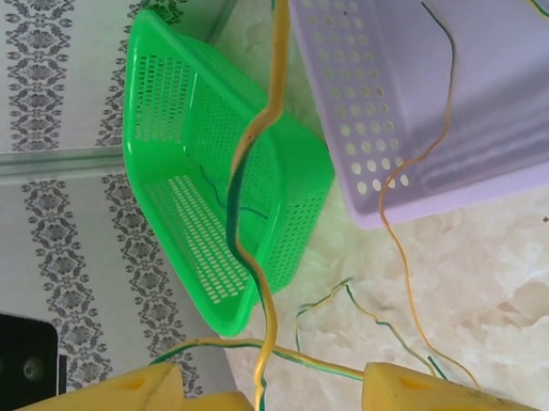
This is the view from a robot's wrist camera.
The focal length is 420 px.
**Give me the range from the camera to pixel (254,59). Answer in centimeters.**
50.4

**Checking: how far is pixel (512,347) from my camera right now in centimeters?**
29.7

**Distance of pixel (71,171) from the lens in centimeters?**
75.5

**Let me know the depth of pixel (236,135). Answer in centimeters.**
55.1

